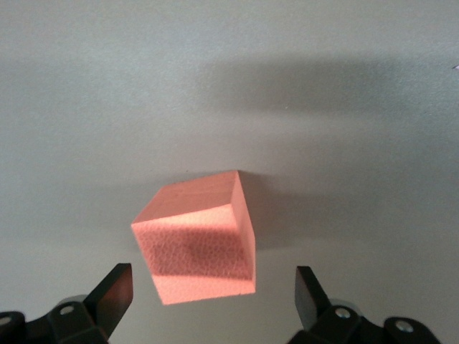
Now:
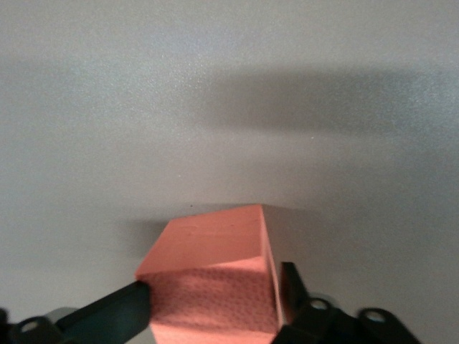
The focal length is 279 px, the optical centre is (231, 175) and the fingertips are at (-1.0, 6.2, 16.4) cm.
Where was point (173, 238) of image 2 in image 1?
[164, 198]
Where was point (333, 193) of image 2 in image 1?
[305, 162]
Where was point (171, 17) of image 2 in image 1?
[163, 8]
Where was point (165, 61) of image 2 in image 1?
[160, 46]
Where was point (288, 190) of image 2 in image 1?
[265, 159]
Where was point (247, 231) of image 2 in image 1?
[222, 189]
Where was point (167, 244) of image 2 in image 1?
[158, 202]
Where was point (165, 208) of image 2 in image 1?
[159, 178]
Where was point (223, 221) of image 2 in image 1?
[204, 184]
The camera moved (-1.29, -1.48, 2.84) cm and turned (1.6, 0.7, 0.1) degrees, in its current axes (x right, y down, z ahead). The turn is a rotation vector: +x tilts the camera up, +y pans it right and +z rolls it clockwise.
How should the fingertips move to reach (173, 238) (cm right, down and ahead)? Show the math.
Match in image 1: (164, 198)
Lens distortion: small
Without the rotation = (164, 198) rotated by (-1.6, -0.7, -0.1) degrees = (160, 206)
Disparity in y = 206 - 238 = -32 px
Pixels from centre = 206 - 175 = 31 px
Depth = (focal length * move down - pixels from centre * move ahead) / disparity = (279 * (-1.48) - 31 * 2.84) / (-32) = (-412.92 - 88.04) / (-32) = -500.96 / (-32) = 15.7 cm
Right of the camera = (x - centre x) * depth / focal length = (173 - 231) * 15.7 / 279 = -3.3 cm
Down from the camera = (y - centre y) * depth / focal length = (238 - 175) * 15.7 / 279 = 3.5 cm
From the fingertips = (right, down, depth) - fingertips = (-3.3, 3.5, 15.7) - (-1.0, 6.2, 16.4) = (-2.3, -2.7, -0.7) cm
Between the fingers? no
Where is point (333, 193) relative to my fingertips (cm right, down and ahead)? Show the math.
Match in image 1: (305, 162)
Lens distortion: small
Without the rotation = (305, 162) rotated by (-1.6, -0.7, -0.1) degrees = (301, 170)
Disparity in x = 301 - 333 = -32 px
Pixels from centre = 301 - 231 = 70 px
Depth = (focal length * move right - pixels from centre * move ahead) / disparity = (279 * (-1.29) - 70 * 2.84) / (-32) = (-359.91 - 198.8) / (-32) = -558.71 / (-32) = 17.5 cm
Right of the camera = (x - centre x) * depth / focal length = (333 - 231) * 17.5 / 279 = 6.4 cm
Down from the camera = (y - centre y) * depth / focal length = (193 - 175) * 17.5 / 279 = 1.1 cm
From the fingertips = (right, down, depth) - fingertips = (6.4, 1.1, 17.5) - (-1.0, 6.2, 16.4) = (7.4, -5.1, 1.1) cm
Between the fingers? no
